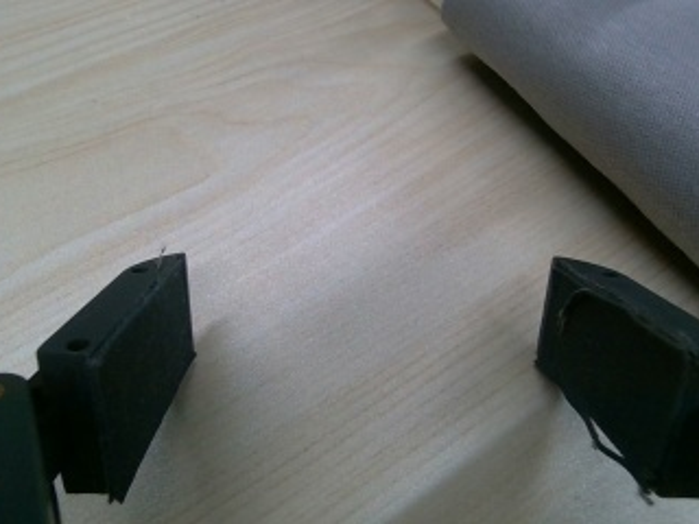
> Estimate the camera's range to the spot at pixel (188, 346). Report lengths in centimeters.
Depth: 9.9 cm.
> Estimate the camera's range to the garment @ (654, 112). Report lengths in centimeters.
Depth: 10.2 cm.
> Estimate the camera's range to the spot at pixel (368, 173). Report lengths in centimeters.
Depth: 12.7 cm.
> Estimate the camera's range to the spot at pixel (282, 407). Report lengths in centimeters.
Depth: 9.8 cm.
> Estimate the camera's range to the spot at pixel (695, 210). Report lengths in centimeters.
Depth: 10.0 cm.
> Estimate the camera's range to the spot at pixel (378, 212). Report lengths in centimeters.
Depth: 12.1 cm.
